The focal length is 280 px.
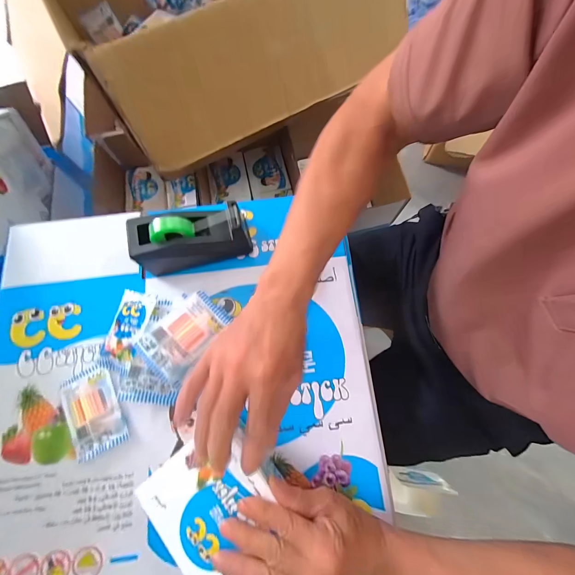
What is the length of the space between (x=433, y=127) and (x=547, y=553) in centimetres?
39.1

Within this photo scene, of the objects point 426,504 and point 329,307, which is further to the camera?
point 426,504

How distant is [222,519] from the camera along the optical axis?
258 millimetres

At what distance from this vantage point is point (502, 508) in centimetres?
82.5

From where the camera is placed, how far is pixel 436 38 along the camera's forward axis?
20.7 cm

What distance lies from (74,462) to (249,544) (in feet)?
0.808

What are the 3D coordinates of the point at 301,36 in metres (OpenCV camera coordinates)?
(0.024, -0.440, 0.484)

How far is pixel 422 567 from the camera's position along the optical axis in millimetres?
250

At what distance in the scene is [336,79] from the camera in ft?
1.944

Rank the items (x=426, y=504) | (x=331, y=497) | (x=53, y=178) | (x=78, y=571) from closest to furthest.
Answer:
1. (x=331, y=497)
2. (x=78, y=571)
3. (x=53, y=178)
4. (x=426, y=504)

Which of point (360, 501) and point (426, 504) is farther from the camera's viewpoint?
point (426, 504)

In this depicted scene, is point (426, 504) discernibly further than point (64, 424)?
Yes

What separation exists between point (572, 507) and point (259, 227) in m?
1.221

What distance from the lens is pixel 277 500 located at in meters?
0.263

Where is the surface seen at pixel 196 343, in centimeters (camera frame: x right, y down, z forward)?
(-11.5, 7.0, 34.8)

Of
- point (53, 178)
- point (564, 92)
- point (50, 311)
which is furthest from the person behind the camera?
point (53, 178)

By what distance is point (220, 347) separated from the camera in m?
0.231

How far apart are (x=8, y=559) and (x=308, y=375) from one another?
400 millimetres

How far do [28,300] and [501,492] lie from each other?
1.267 metres

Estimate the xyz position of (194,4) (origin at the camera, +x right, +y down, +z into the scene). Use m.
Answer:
(-0.208, -0.634, 0.620)

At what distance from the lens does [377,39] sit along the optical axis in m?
0.533

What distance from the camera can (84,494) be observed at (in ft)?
1.084

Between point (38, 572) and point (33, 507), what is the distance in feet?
0.218
